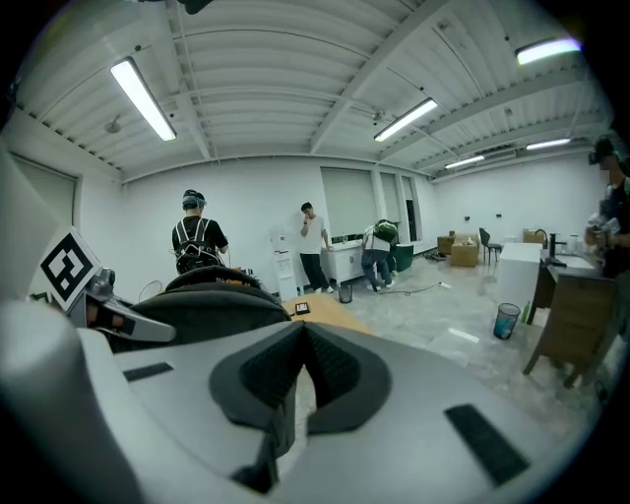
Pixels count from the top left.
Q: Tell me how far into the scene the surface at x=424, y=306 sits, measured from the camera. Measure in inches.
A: 58.4 inches
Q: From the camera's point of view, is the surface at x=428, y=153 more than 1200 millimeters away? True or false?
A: true
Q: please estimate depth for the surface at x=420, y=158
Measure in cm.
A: 309.5 centimeters
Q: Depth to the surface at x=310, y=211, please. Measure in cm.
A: 234.0 centimeters
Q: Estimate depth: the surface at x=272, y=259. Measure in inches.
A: 98.6 inches
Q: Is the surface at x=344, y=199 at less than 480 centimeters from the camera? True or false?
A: true
